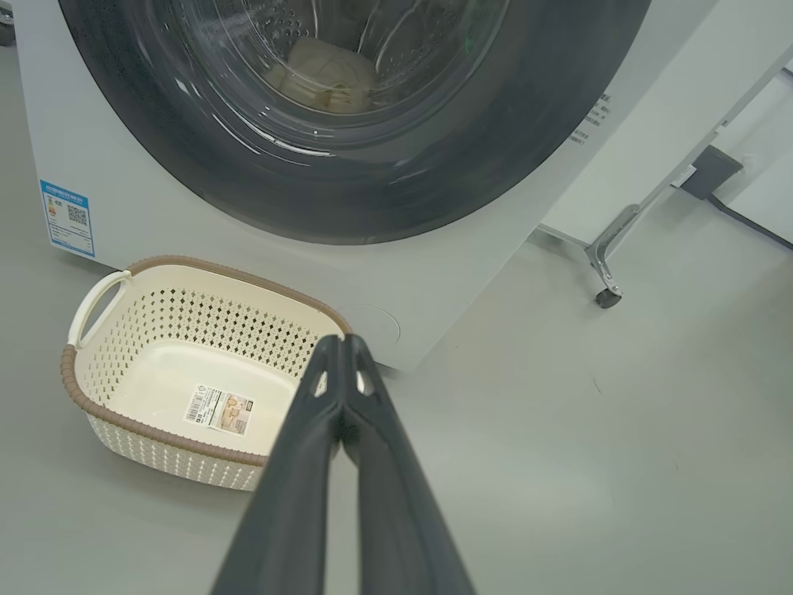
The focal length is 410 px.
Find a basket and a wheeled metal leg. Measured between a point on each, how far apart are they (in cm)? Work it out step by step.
Basket: at (185, 364), depth ≈ 55.5 cm
Wheeled metal leg: at (607, 298), depth ≈ 109.7 cm
Offset across the image ≈ 95.2 cm
Depth offset = 109.7 − 55.5 = 54.2 cm
Straight-line distance = √(offset across the image² + depth offset²) = √(95.2² + 54.2²) = 109.5 cm
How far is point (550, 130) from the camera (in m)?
0.341
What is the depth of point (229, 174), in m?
0.423
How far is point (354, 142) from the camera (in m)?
0.422
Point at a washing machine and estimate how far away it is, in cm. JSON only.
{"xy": [335, 145], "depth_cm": 42.2}
